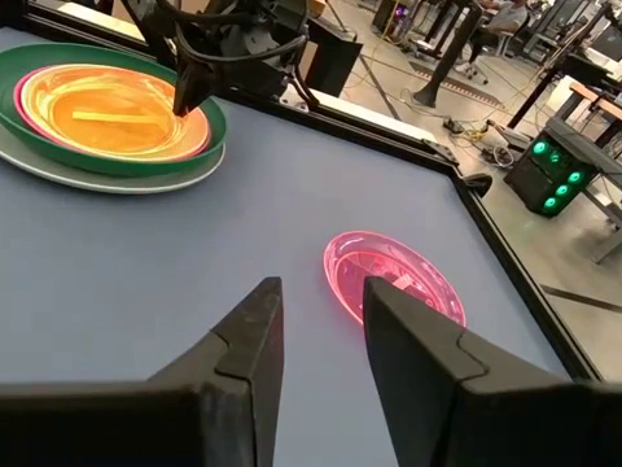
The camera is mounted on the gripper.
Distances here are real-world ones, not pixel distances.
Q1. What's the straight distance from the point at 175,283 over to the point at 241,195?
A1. 15.5 centimeters

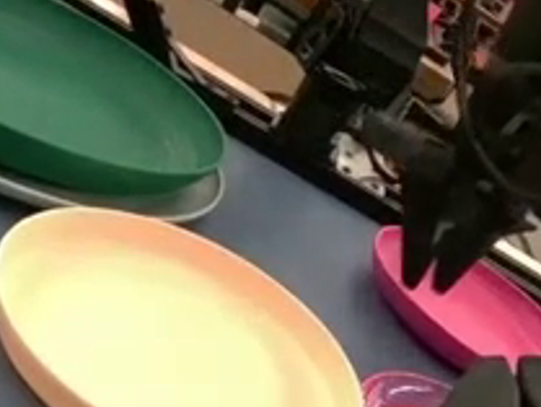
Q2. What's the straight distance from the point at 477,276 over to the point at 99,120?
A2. 31.9 centimeters

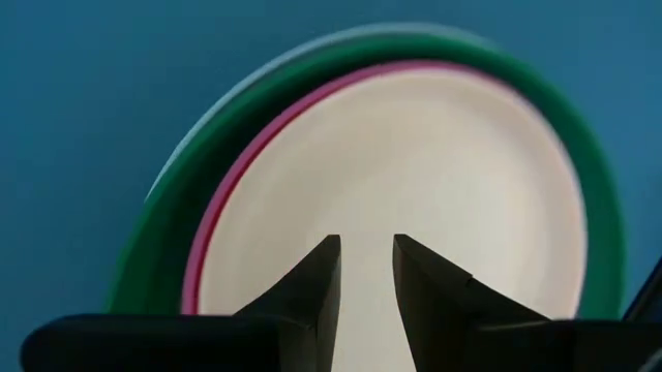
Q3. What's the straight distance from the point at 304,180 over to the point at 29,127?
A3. 10.8 centimeters

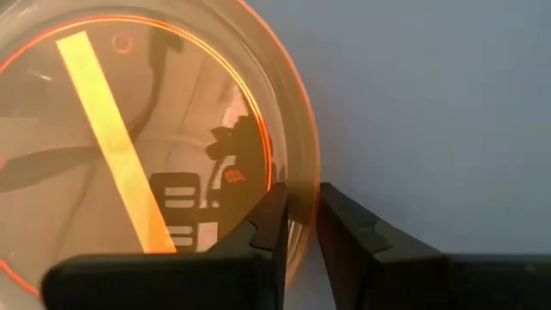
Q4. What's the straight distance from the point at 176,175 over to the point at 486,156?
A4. 11.2 centimeters

